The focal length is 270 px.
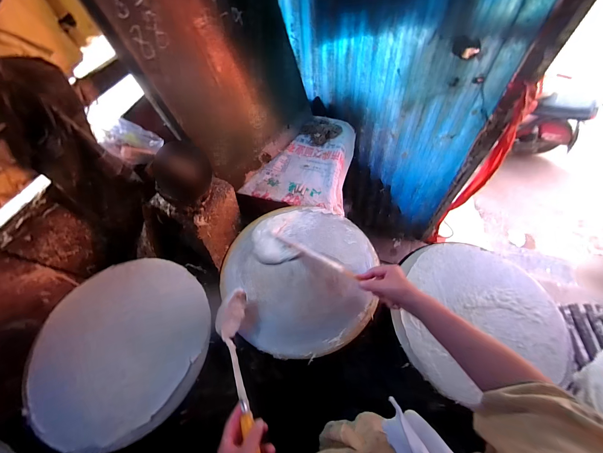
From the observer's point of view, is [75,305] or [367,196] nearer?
[75,305]

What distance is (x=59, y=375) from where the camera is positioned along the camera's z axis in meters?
0.54

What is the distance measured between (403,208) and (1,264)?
152.4cm

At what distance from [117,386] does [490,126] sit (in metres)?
1.29

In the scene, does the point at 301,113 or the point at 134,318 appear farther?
the point at 301,113

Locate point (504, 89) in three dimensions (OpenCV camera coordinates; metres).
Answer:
(0.623, -0.418, 0.823)

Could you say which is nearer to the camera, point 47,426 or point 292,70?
point 47,426

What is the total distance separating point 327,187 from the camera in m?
0.96

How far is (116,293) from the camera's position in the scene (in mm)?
620

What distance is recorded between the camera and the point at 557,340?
593 millimetres

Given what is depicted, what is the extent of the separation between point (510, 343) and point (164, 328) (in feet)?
2.44

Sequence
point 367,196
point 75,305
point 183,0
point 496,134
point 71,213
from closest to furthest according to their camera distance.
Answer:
point 75,305, point 183,0, point 71,213, point 496,134, point 367,196

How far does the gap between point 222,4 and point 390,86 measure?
581 millimetres

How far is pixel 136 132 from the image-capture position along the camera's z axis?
0.83 m

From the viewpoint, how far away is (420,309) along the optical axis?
1.540ft

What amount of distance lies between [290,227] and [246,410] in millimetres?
408

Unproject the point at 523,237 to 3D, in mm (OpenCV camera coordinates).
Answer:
(1655, 81, 2005)

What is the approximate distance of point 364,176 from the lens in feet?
4.43

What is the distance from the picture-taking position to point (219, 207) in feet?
2.82

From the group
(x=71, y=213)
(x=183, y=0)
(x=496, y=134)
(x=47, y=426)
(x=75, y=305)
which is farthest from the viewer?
(x=496, y=134)

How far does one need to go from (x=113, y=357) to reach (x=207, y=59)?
778 millimetres

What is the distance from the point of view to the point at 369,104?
1.04 metres

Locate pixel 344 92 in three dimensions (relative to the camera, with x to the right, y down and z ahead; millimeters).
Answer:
(169, -522, 1048)
